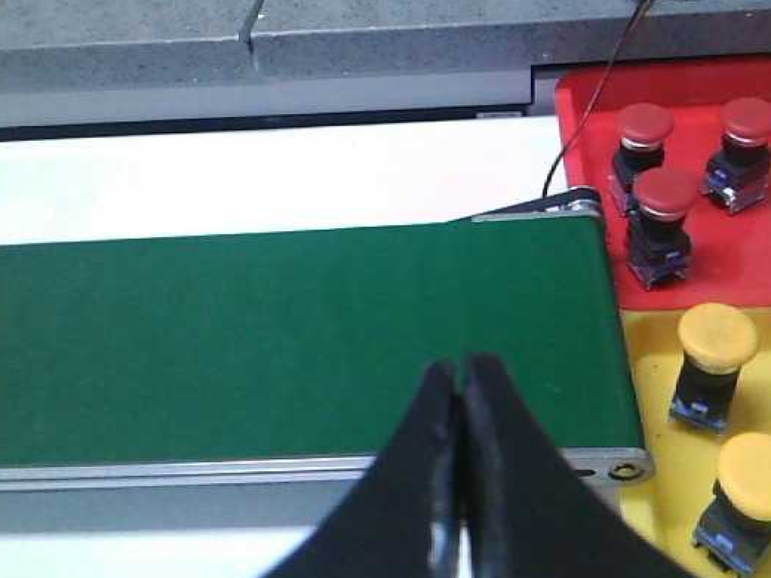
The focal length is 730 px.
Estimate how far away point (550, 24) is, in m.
0.555
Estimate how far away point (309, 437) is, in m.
0.348
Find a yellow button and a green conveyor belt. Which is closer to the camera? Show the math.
Yellow button: at (764, 476), depth ≈ 30.9 cm
Green conveyor belt: at (273, 344), depth ≈ 38.7 cm
Comparison: 30.9 < 38.7
Answer: yellow button
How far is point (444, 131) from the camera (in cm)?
62.3
